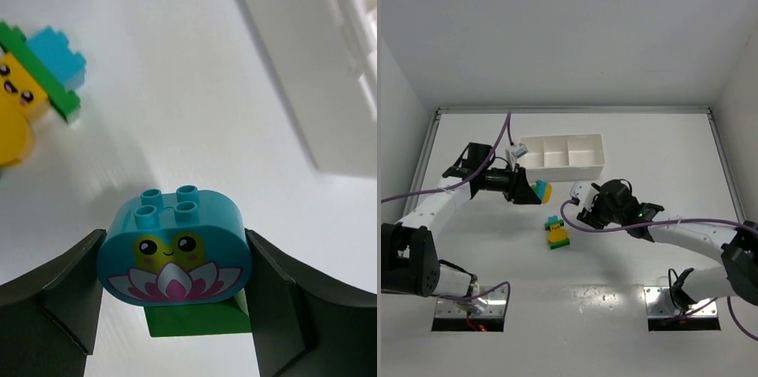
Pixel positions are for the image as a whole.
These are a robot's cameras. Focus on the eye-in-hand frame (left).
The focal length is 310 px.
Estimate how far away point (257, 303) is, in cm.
11.6
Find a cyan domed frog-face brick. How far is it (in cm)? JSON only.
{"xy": [170, 250], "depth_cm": 11.6}
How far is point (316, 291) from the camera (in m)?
0.076
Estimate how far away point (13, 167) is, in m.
0.206
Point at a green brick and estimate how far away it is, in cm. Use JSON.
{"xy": [197, 318], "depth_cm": 13.3}
